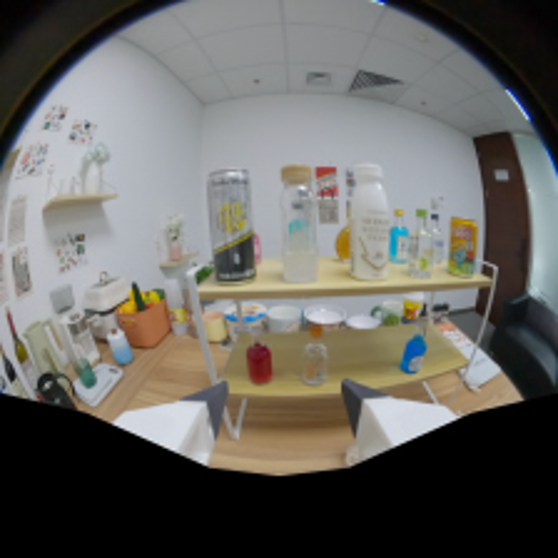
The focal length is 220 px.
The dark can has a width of 4.9cm.
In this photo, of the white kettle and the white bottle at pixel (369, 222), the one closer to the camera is the white bottle.
